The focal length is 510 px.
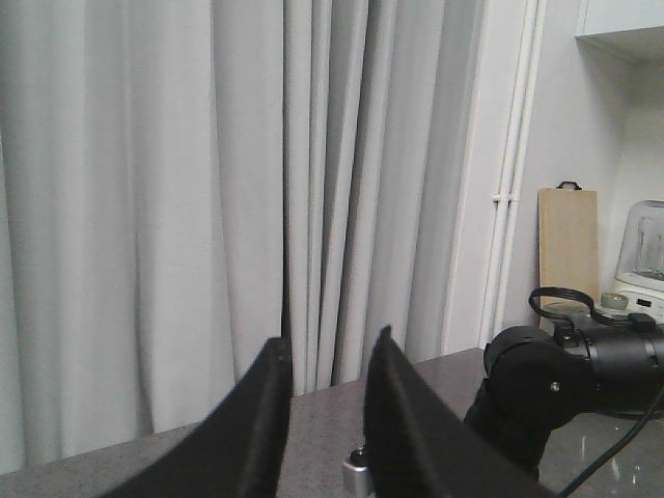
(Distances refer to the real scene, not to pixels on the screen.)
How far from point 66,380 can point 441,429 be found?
2.208 ft

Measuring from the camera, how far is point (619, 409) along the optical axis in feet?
1.091

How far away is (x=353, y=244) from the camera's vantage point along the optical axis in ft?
3.026

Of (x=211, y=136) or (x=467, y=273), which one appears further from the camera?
(x=467, y=273)

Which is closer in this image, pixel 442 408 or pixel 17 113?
pixel 442 408

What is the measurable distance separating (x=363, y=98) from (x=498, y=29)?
389 millimetres

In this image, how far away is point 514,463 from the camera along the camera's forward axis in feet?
0.229

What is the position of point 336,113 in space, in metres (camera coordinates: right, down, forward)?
(0.007, -0.194, 0.861)

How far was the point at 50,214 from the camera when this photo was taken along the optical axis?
1.995ft

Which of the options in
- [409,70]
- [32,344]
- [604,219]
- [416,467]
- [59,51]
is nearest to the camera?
[416,467]

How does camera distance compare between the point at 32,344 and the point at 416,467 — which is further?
the point at 32,344

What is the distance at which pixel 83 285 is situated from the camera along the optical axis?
61.9cm

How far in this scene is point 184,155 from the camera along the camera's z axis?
681 millimetres

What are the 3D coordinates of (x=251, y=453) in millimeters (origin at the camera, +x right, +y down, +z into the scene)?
(-12, 33, 75)

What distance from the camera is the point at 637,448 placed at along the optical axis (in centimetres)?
80.7

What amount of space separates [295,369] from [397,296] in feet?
0.823

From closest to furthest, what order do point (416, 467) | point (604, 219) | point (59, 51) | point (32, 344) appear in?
point (416, 467)
point (59, 51)
point (32, 344)
point (604, 219)

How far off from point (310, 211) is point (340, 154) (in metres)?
0.111

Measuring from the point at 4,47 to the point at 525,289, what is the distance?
1172 mm

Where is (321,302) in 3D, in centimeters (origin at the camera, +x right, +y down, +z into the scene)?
(-2.1, 13.2, 91.0)

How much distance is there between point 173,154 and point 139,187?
0.065m

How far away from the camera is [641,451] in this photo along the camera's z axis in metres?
0.798

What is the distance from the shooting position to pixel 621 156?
1.463m
